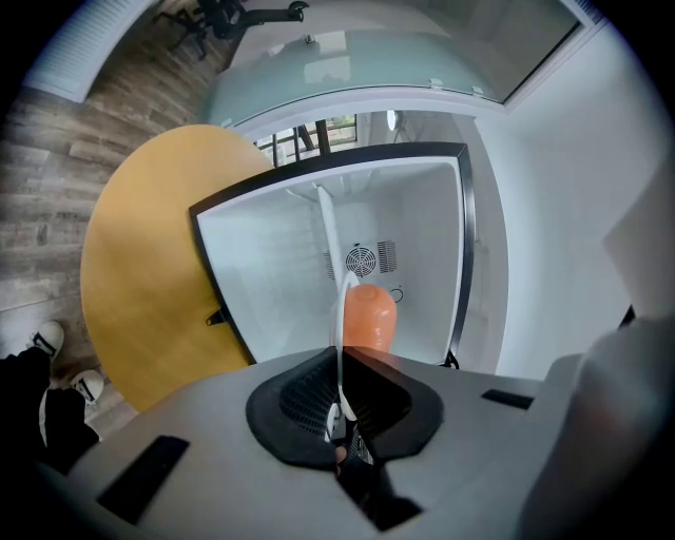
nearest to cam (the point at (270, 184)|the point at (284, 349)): The point at (270, 184)
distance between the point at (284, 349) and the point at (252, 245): 11.0 in
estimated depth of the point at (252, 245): 14.1 in
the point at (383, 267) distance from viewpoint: 17.1 in
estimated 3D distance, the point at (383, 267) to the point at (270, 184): 13.4 in
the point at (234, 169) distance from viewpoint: 14.0 in
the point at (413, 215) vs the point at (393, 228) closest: The point at (413, 215)
